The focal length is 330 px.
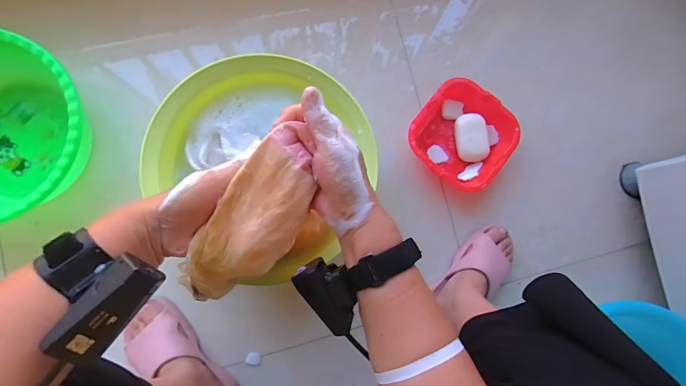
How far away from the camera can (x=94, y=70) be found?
0.994 meters

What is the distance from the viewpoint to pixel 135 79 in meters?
1.077

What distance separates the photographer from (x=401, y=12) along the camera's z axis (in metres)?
1.137

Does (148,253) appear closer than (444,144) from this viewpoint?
Yes

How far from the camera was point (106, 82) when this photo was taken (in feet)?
3.382

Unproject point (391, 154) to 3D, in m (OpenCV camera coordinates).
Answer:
(0.101, -0.079, 0.675)

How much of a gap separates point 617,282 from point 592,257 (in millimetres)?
67

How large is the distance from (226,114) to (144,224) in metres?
0.326

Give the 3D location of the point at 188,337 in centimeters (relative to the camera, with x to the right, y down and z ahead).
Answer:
(-26.8, 25.2, 57.8)

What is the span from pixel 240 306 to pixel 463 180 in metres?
0.500

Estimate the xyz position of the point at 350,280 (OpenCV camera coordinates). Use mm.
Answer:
(7, 77, 288)

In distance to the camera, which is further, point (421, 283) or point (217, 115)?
point (217, 115)

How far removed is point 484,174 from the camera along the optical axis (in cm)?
63.3

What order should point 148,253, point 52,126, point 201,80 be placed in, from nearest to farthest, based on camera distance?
1. point 148,253
2. point 201,80
3. point 52,126

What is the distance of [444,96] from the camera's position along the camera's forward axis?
65.3cm

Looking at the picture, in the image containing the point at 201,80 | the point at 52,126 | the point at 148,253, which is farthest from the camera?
the point at 52,126

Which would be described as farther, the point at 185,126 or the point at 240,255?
the point at 185,126

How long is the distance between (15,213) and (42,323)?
0.420m

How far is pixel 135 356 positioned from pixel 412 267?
519 mm

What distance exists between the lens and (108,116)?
1077 mm

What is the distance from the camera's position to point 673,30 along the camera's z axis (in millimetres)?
830

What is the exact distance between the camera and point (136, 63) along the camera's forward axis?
1058mm

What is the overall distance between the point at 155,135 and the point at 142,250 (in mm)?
303
